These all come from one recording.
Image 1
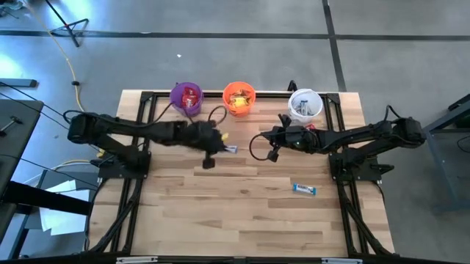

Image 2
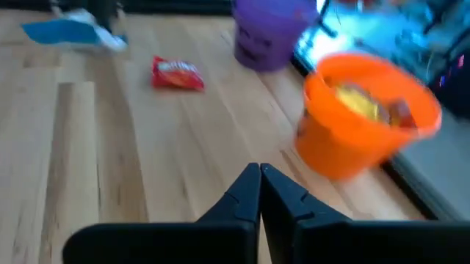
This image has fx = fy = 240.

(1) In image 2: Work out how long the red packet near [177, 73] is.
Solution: ~7.4 centimetres
